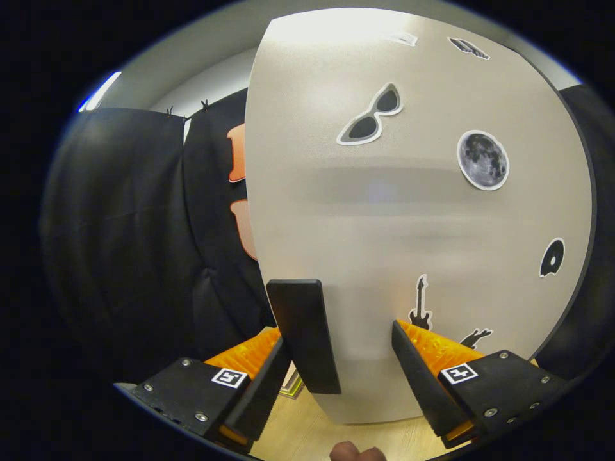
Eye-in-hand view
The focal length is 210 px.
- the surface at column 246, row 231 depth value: 790 mm
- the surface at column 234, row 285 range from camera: 874 mm
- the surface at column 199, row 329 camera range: 804 mm
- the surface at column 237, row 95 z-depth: 771 mm
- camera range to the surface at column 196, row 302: 822 mm
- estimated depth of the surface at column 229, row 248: 850 mm
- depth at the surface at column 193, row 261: 854 mm
